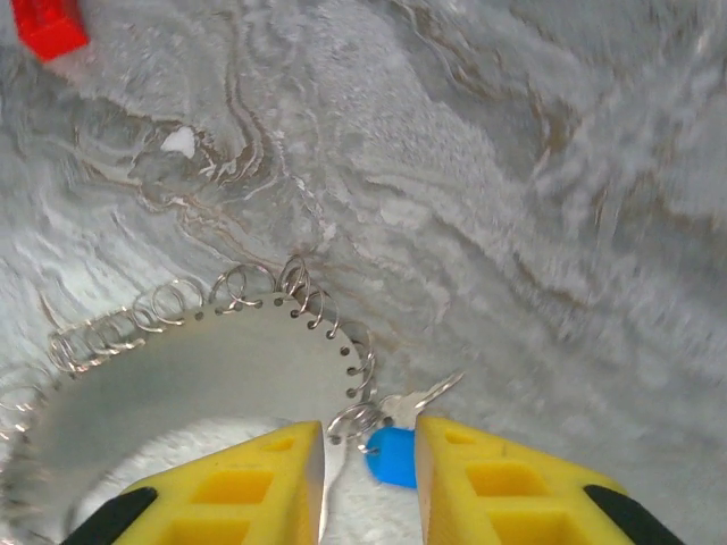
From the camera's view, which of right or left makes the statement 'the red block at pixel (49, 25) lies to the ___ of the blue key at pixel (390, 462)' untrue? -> right
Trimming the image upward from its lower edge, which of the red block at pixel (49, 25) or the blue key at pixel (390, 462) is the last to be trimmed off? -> the red block
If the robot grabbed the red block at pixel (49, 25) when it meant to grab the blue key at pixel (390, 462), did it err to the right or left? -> left
